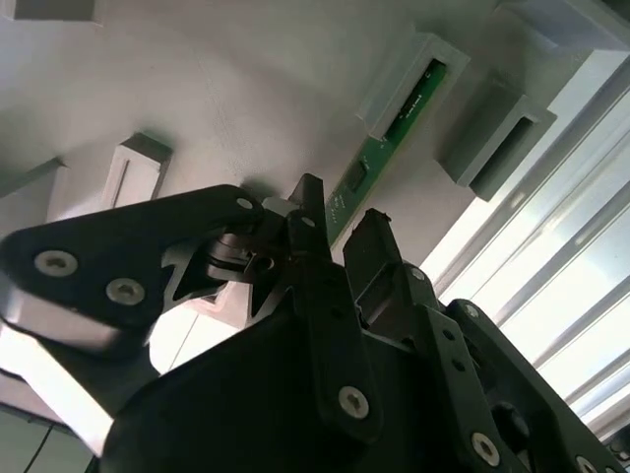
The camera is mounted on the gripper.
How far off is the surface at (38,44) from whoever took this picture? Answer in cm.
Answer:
13.9
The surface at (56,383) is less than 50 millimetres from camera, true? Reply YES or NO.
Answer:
NO
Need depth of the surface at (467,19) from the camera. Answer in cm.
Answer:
13.2
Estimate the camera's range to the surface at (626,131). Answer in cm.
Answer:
15.6
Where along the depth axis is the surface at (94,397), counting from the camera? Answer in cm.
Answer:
6.1
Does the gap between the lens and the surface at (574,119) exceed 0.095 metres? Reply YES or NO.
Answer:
YES
